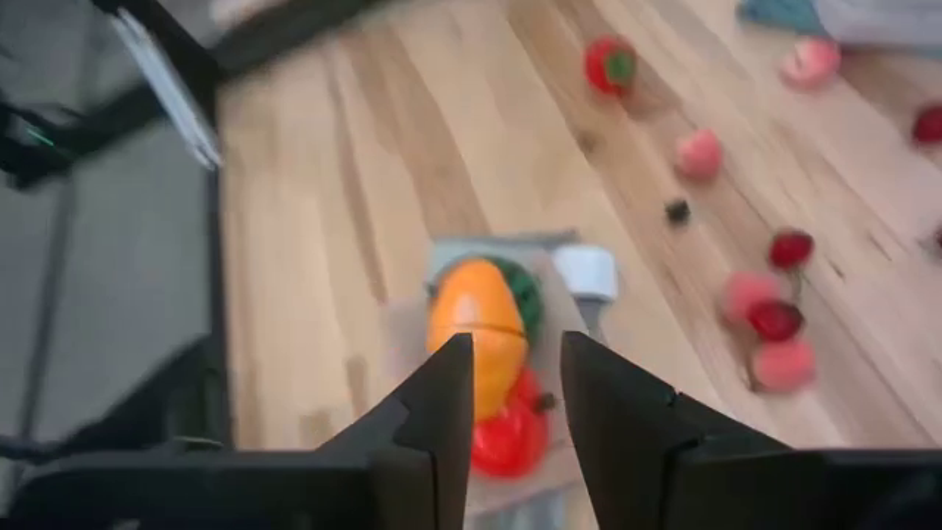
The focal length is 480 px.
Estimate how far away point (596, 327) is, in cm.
30.4
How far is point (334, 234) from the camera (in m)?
0.403
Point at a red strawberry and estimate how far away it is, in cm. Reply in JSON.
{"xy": [776, 318], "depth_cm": 24.9}
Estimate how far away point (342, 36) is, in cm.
51.9
